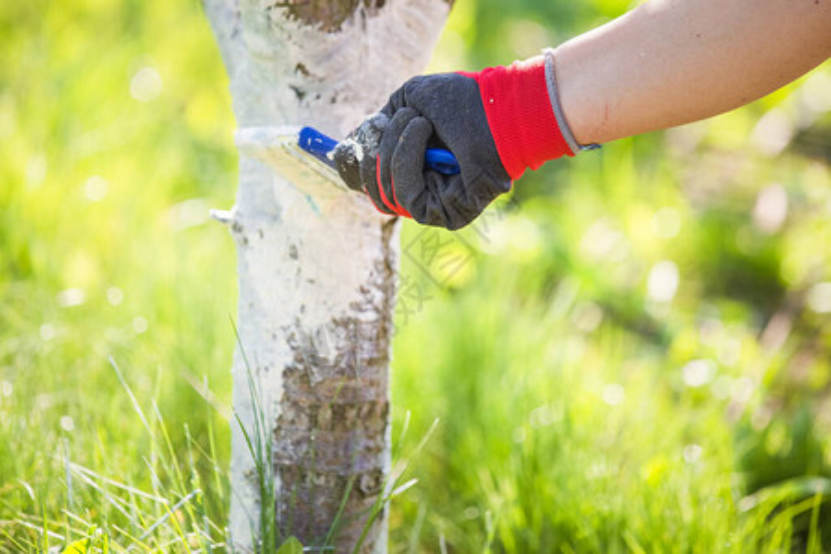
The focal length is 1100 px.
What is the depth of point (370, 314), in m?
0.88
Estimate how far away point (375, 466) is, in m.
0.90
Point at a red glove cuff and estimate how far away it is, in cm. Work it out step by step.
Location: (521, 115)
Endpoints: (505, 67), (538, 167)
Apparent span = √((538 − 505)² + (167 − 67)²) = 105 px
Physical span ≈ 7.2 cm
Depth = focal length × physical span / apparent span = 1100 × 7.2 / 105 = 75.4 cm
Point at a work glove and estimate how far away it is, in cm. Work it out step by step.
Location: (464, 128)
Endpoints: (348, 183), (556, 102)
Apparent span = √((556 − 348)² + (183 − 102)²) = 223 px
Physical span ≈ 15.4 cm
Depth = focal length × physical span / apparent span = 1100 × 15.4 / 223 = 76.0 cm
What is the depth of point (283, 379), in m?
0.87
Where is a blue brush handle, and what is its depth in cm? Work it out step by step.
Location: (327, 146)
Endpoints: (298, 141), (457, 163)
Apparent span = √((457 − 298)² + (163 − 141)²) = 161 px
Physical span ≈ 11.6 cm
Depth = focal length × physical span / apparent span = 1100 × 11.6 / 161 = 79.3 cm
